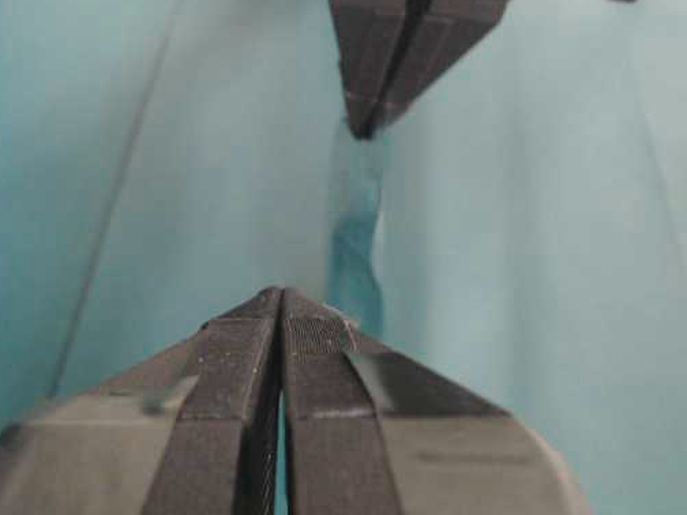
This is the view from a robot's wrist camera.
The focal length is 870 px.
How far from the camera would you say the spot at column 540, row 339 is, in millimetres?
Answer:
It's 448 millimetres away.
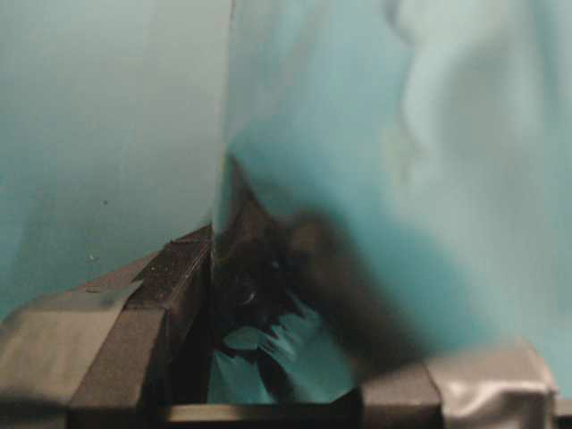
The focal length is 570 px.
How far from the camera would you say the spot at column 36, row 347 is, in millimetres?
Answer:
It's 73 millimetres away.
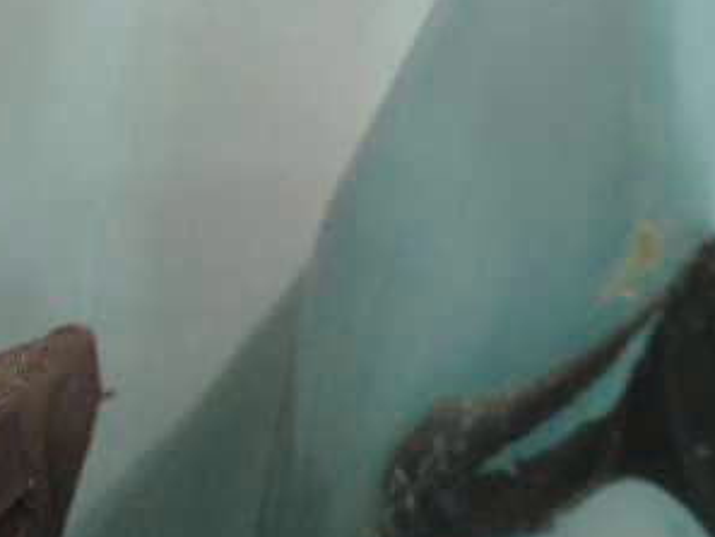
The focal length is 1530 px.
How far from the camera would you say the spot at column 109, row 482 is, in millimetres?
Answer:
It's 179 millimetres away.
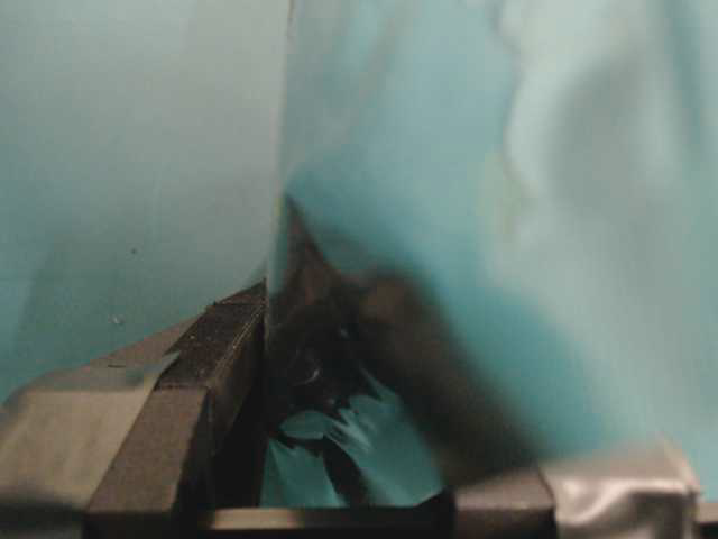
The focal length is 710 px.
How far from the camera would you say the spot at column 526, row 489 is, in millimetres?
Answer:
It's 71 millimetres away.
